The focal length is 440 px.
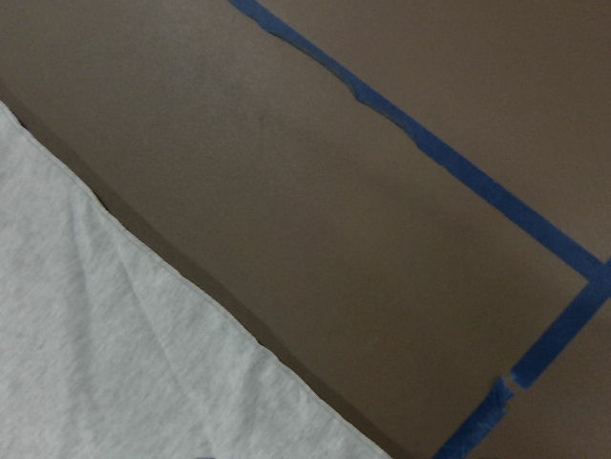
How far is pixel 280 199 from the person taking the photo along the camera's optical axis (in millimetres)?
226

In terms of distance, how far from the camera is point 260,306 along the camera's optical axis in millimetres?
219

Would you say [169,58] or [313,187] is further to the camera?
[169,58]

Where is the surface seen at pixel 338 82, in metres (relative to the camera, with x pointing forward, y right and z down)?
(0.229, 0.016, -0.075)

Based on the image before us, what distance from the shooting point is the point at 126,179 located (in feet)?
0.81

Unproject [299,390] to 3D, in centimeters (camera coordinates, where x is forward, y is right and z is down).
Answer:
(20.9, -0.4, 7.7)

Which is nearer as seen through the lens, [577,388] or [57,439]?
[577,388]

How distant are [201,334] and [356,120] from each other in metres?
0.13

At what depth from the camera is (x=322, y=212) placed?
220 mm

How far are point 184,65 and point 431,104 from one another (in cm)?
13.8

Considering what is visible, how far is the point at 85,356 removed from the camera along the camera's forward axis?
0.765 ft

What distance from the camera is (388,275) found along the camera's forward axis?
0.686ft

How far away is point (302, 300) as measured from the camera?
0.22m

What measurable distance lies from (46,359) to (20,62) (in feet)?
0.59

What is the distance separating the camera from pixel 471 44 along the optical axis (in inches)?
8.58

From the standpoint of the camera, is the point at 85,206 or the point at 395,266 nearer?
the point at 395,266

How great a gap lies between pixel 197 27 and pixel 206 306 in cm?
15.7

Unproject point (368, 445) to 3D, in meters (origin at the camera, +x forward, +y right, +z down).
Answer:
(0.197, 0.028, 0.097)

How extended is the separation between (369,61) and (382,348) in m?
0.14

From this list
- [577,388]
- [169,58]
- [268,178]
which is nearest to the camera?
[577,388]

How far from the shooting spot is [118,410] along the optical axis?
22.5cm

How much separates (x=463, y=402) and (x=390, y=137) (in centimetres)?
12.7

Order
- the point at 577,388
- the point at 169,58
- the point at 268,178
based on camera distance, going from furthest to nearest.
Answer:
the point at 169,58 → the point at 268,178 → the point at 577,388
